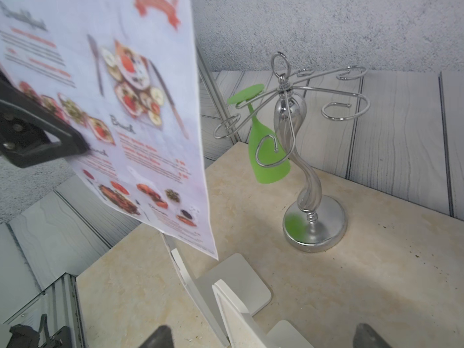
Operator: Sideways distance, fingertips to the curled stand at (316, 222) in centimetres?
Robot: Compared with the fingertips, the curled stand at (316, 222) sits off to the side by 11.2 cm to the right.
Operator: Tell me how much farther the gripper must advance to line up with the curled stand at (316, 222). I need it in centimetres.
Robot: For the fingertips to be even with the curled stand at (316, 222), the arm must advance 36.8 cm.
